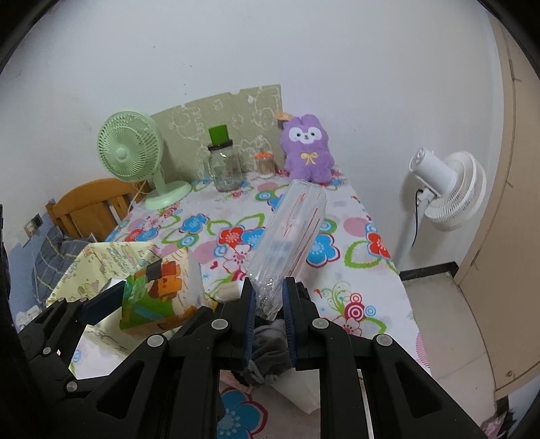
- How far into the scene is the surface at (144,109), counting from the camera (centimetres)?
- 55.5 cm.
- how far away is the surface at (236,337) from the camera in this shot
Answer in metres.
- 0.073 m.
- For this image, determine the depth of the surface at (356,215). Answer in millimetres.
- 411 mm.
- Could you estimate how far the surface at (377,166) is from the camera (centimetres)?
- 65.2 cm.
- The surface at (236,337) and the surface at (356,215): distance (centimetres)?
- 39.8 cm.
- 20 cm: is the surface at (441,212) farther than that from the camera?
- Yep.
